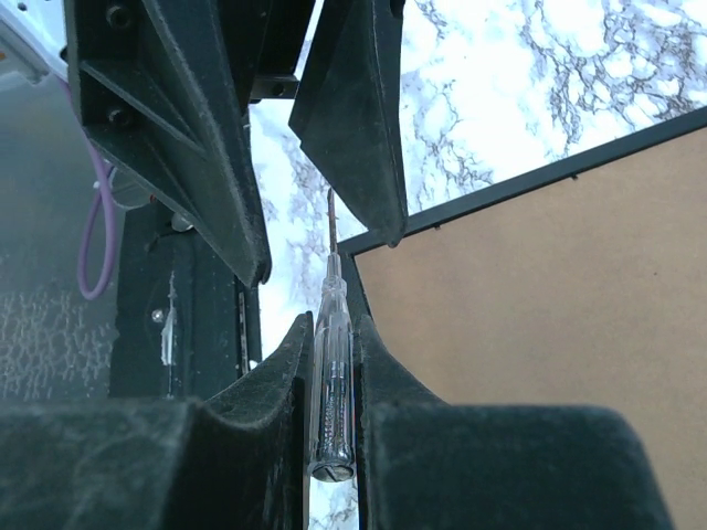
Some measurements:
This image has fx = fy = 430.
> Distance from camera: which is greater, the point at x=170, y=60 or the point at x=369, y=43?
the point at x=369, y=43
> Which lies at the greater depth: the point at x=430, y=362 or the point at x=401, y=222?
the point at x=430, y=362
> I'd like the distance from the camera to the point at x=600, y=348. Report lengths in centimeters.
about 29 centimetres
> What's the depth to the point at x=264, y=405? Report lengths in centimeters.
about 7 centimetres
